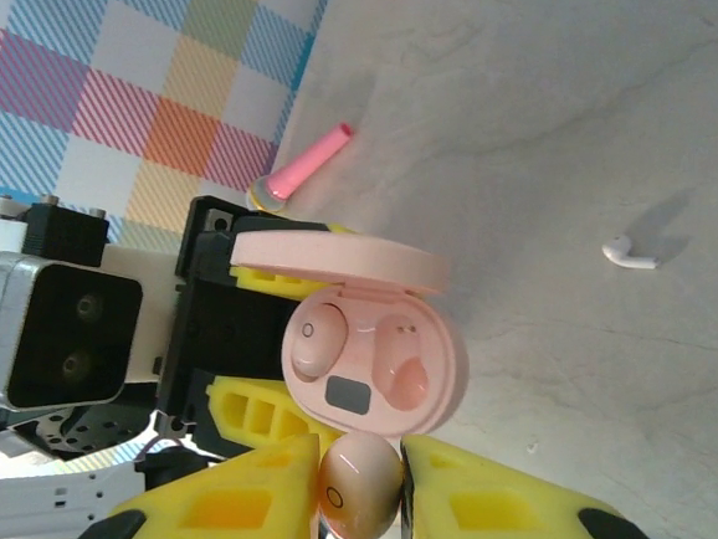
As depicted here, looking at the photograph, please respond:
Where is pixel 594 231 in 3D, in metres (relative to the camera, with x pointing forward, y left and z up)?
(0.320, -0.154, 0.025)

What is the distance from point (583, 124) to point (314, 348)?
0.292 m

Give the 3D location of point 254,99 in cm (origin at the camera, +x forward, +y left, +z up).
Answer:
(73.0, 15.7, 25.3)

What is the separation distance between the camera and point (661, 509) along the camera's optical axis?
0.258 m

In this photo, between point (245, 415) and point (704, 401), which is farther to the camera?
point (704, 401)

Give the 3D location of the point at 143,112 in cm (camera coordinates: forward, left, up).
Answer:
(65.0, 28.8, 21.0)

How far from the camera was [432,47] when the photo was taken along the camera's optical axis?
48.8cm

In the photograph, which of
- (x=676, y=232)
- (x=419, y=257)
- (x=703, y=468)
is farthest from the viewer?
(x=676, y=232)

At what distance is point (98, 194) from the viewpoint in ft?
2.115

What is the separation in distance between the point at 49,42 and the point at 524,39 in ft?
1.766

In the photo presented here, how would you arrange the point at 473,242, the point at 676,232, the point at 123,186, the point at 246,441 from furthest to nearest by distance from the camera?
the point at 123,186
the point at 473,242
the point at 676,232
the point at 246,441

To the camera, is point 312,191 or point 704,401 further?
point 312,191

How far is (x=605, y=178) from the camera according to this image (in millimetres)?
322

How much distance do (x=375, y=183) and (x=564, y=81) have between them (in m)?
0.208

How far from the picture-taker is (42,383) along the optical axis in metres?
0.134

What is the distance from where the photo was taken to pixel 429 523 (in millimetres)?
60

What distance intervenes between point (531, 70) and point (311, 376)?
0.345 meters

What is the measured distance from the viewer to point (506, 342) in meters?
0.353

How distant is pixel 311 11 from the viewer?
743mm

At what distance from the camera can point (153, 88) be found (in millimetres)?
649

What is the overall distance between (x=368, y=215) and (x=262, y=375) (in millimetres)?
330

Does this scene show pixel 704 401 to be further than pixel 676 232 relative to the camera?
No

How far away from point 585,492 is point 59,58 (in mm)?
695
